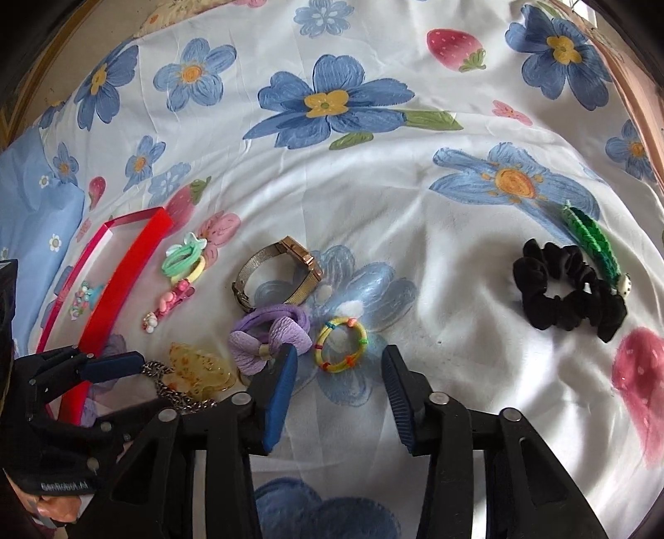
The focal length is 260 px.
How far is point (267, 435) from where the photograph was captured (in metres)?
0.067

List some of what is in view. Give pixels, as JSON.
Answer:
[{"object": "purple bow hair tie", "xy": [270, 338]}, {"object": "small yellow hair tie", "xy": [341, 343]}, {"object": "black scrunchie", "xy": [565, 290]}]

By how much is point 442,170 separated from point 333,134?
16.5 centimetres

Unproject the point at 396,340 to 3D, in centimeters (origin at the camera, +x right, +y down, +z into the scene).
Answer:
(3.2, 3.0, 13.0)

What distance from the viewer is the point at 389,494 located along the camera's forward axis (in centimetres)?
8.3

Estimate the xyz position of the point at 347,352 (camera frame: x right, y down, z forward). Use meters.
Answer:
(0.006, 0.037, 0.135)

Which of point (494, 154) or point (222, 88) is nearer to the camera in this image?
point (494, 154)

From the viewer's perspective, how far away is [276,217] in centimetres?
21.3

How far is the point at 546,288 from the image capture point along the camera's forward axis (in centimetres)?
10.7

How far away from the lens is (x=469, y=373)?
0.343ft

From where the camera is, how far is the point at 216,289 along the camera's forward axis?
0.616ft

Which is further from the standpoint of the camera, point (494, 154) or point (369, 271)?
point (494, 154)

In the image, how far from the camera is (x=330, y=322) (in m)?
0.143

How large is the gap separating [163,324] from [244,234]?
0.107 meters

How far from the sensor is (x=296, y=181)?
23.5 cm

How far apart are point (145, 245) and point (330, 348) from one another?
9.01 inches

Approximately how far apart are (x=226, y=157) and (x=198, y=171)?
0.057m

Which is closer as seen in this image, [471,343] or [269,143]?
[471,343]
